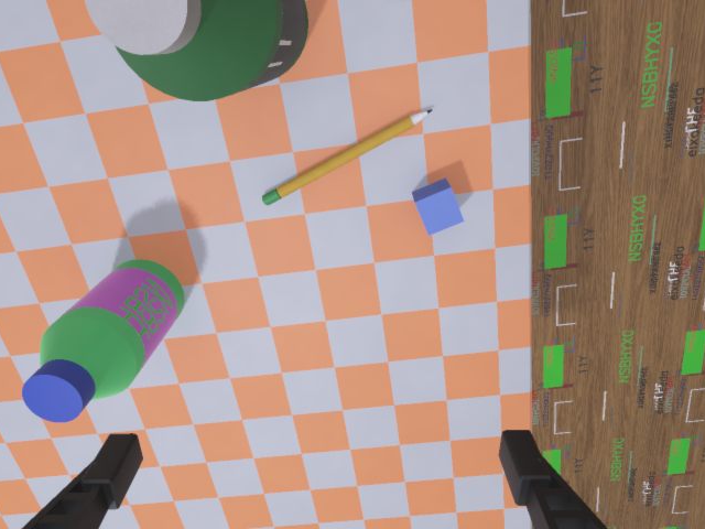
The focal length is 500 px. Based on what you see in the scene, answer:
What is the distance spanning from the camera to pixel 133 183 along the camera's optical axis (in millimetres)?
322

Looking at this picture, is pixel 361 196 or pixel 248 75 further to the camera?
pixel 361 196

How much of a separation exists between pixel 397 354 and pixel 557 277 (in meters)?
0.74

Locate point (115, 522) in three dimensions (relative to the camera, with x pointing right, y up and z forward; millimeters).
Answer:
(-214, -233, 451)

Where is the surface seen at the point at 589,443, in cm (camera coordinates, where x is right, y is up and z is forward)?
(56.1, -42.3, 117.6)

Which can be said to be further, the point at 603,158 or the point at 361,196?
the point at 603,158

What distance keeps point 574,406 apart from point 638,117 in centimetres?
63.6

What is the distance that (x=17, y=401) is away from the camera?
0.40 m

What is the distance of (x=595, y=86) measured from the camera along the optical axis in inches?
33.81

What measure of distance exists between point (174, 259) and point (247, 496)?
0.23 meters

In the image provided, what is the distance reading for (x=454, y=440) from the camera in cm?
40.0

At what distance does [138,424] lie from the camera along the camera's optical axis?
0.40 meters

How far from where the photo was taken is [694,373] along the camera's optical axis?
108.7 centimetres

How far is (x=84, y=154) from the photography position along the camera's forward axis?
0.32 meters

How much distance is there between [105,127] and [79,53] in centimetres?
4.2

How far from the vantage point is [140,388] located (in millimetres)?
389

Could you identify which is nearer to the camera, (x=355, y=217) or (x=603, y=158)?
(x=355, y=217)
